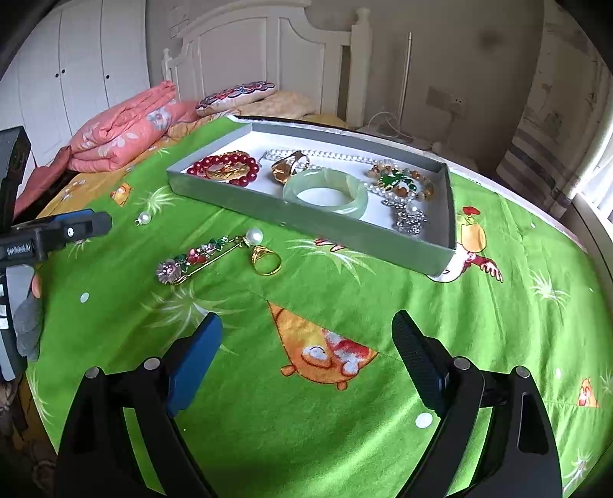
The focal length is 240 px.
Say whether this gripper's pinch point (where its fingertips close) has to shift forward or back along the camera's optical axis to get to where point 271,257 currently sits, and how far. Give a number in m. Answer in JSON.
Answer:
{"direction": "forward", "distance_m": 0.046}

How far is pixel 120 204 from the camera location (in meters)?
0.227

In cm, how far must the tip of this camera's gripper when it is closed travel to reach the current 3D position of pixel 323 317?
1.6

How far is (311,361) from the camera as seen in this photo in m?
0.124

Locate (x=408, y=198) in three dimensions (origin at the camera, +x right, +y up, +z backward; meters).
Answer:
(0.101, 0.056, -0.222)

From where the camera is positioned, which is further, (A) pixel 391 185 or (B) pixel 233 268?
(A) pixel 391 185

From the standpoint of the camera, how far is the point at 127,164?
72.6cm

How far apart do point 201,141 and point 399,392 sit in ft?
1.401

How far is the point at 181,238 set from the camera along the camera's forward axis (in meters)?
0.188

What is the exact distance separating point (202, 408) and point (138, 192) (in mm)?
279

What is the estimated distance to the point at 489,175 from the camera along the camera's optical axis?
2.512 ft

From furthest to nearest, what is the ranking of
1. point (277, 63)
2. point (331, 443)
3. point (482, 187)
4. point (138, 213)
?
point (277, 63)
point (482, 187)
point (138, 213)
point (331, 443)

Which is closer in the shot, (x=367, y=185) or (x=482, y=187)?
(x=367, y=185)

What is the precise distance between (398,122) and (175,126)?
3.291 feet

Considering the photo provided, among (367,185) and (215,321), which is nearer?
(215,321)

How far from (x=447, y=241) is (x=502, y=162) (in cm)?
70.0

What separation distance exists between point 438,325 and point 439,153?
0.814m

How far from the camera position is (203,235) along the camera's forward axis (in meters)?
0.192

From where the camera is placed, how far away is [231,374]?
0.116m

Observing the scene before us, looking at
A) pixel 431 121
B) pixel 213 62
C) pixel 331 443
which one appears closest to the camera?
pixel 331 443

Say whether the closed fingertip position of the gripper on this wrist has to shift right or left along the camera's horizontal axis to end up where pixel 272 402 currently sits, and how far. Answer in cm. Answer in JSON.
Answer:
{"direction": "left", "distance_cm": 2.0}

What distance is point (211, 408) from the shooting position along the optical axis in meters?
0.100

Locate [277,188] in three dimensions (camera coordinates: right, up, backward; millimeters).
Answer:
(-33, 67, -237)

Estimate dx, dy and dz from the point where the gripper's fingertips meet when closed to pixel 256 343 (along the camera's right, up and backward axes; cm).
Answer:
(-3.2, -1.7, -0.1)

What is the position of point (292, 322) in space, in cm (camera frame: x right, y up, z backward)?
(-1.0, -4.2, -14.0)

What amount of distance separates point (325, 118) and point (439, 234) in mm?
921

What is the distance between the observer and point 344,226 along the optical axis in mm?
169
